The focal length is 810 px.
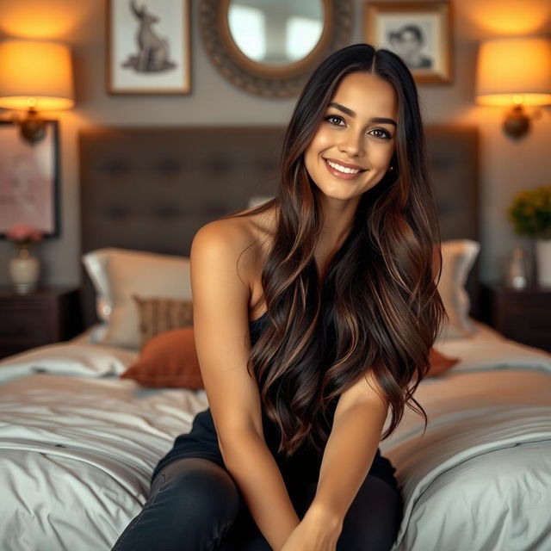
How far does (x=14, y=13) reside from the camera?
156 inches

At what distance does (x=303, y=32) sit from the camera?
391 centimetres

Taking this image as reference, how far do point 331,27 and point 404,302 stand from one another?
97.1 inches

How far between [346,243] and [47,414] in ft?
3.14

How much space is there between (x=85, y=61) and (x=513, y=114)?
82.9 inches

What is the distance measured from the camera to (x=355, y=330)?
174cm

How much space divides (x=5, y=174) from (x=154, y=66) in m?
0.90

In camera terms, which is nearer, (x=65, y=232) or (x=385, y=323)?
(x=385, y=323)

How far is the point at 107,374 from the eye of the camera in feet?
9.21

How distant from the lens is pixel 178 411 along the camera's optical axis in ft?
7.80

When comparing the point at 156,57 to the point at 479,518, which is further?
the point at 156,57

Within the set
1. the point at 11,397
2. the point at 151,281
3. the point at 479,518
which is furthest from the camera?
the point at 151,281

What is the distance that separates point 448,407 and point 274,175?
188 cm

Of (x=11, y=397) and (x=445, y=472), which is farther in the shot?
(x=11, y=397)

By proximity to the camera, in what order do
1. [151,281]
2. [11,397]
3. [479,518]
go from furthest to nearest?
[151,281]
[11,397]
[479,518]

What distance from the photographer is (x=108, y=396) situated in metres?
2.52

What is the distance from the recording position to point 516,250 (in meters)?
3.87

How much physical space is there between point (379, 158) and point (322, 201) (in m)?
0.18

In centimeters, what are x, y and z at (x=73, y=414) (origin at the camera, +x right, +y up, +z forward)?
(-55, -38, 224)

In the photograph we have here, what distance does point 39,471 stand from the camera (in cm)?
176

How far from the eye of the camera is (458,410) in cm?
222

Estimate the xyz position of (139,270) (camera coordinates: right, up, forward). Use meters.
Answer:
(-0.59, 0.02, 3.51)

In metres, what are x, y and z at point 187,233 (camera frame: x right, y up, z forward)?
(-0.42, 0.20, 3.92)
